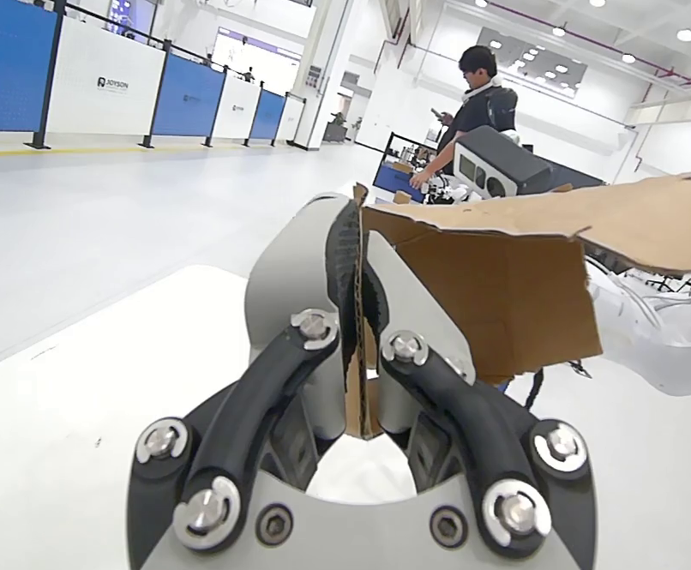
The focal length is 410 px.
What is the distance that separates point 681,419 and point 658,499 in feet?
3.645

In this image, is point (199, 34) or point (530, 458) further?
point (199, 34)

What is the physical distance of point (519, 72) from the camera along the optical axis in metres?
6.320

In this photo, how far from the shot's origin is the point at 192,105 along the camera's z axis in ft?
14.510

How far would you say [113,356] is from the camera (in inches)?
19.62

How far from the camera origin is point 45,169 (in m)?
2.753

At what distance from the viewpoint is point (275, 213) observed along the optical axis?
363.0 centimetres

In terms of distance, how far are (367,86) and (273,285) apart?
7486 millimetres

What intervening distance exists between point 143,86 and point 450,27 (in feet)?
16.613

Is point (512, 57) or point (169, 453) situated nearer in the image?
point (169, 453)

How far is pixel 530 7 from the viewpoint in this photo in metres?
5.829

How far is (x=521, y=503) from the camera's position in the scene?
63mm

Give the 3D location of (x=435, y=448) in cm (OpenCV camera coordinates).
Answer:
(1.8, 3.3, 8.5)

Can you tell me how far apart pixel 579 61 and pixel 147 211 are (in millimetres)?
6817

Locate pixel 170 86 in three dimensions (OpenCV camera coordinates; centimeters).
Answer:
(-180.0, -202.3, 401.5)

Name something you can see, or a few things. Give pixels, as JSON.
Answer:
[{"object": "carton", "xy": [513, 291]}]

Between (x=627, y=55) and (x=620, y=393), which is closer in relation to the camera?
(x=620, y=393)

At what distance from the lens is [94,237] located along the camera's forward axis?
2160 mm
